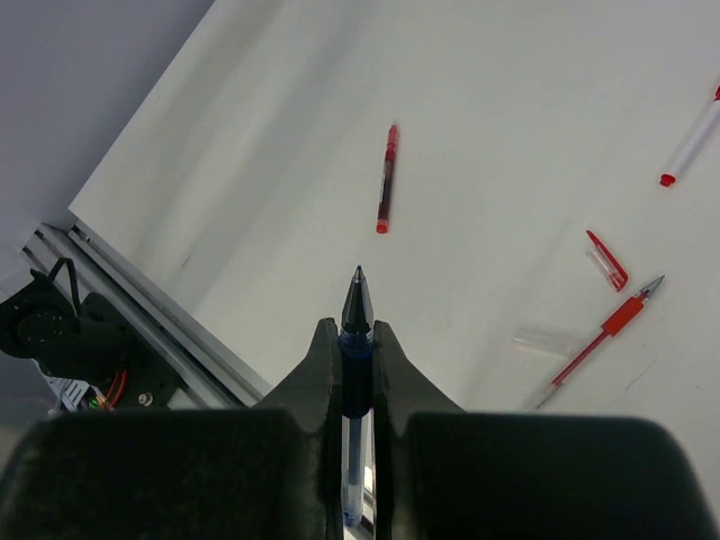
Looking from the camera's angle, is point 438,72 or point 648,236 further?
point 438,72

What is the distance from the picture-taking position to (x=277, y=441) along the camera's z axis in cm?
4.2

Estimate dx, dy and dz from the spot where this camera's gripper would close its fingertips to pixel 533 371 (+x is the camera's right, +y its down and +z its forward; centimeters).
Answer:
(12.3, 5.0, 16.4)

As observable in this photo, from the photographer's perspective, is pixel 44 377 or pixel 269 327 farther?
pixel 44 377

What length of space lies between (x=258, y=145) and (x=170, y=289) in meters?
0.19

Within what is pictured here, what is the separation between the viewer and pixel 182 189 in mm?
545

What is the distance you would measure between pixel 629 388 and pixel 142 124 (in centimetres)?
67.2

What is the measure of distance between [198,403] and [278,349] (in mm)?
98

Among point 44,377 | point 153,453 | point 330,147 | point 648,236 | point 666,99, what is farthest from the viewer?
point 44,377

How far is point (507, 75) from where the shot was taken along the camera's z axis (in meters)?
0.41

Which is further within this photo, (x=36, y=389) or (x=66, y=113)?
(x=66, y=113)

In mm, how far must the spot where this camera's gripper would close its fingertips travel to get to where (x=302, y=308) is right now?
270

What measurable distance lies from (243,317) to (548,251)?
0.29 m

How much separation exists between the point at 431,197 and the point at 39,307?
362 mm

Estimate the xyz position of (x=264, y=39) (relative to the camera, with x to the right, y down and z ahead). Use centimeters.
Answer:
(-13.2, -31.2, 58.1)

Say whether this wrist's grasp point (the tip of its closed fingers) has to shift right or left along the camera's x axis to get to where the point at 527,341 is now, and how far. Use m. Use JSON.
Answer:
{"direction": "right", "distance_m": 0.121}

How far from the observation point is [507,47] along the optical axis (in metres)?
0.42

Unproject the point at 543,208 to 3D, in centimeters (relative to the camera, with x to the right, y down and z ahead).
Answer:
(14.3, -5.3, 35.1)

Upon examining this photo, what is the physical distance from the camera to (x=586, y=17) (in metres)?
0.40

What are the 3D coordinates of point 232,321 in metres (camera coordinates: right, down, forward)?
(-0.133, 0.046, 0.442)

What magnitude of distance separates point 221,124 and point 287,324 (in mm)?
299

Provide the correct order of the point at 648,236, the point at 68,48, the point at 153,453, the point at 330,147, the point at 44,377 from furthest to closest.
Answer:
the point at 68,48
the point at 44,377
the point at 330,147
the point at 648,236
the point at 153,453

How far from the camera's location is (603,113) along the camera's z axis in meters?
0.36

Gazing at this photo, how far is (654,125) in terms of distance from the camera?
0.34 metres

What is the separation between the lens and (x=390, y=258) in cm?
39.2

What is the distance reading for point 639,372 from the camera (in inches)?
11.31

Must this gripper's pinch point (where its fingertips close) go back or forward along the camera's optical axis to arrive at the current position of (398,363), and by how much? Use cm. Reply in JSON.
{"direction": "back", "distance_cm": 4.5}
